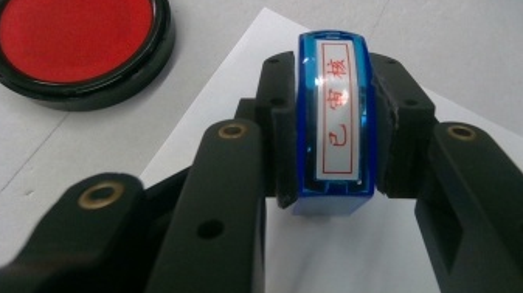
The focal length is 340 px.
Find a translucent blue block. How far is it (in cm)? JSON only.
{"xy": [335, 138], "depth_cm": 8.4}
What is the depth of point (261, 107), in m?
0.082
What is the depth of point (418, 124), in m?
0.081
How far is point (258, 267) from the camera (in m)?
0.053
